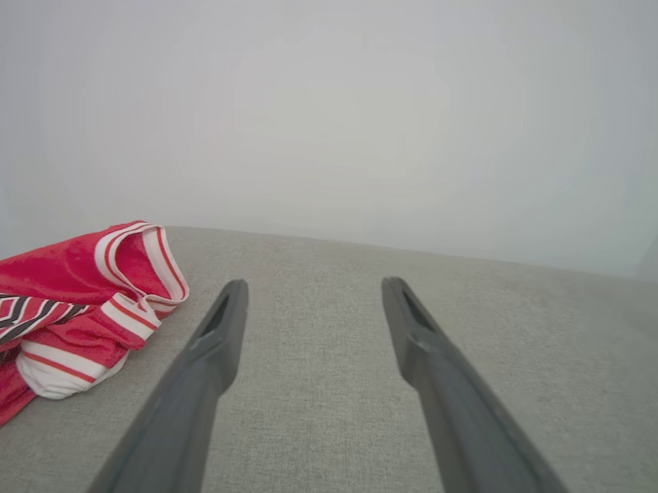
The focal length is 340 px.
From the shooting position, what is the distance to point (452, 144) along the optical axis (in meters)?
0.601

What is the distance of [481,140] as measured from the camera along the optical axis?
1.972 ft

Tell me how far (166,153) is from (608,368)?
0.663 metres

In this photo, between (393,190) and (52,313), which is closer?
(52,313)

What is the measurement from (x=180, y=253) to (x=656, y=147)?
0.858 metres

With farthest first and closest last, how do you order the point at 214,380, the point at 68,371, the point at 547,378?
the point at 547,378
the point at 68,371
the point at 214,380

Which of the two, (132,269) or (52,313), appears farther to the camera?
(132,269)

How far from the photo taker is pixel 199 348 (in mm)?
75

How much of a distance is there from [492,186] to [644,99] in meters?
0.301

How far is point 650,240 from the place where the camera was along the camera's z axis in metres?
0.713

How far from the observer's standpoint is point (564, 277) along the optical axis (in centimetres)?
43.8

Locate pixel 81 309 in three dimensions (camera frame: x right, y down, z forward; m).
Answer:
(-0.187, 0.048, 0.245)

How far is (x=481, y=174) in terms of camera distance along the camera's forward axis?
2.064 ft

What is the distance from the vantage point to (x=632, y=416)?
259 millimetres

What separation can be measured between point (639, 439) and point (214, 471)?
30.1 cm

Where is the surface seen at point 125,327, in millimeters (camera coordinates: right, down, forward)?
(-147, 59, 237)

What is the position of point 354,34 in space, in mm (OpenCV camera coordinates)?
(41, -331, 513)

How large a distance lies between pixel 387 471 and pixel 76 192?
0.686 metres

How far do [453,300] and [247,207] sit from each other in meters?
0.412

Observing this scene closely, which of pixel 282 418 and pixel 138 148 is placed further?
pixel 138 148

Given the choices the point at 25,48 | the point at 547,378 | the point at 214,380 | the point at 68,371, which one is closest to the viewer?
the point at 214,380

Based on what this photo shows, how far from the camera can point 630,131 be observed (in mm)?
608

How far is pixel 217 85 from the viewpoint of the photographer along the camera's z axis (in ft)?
1.756
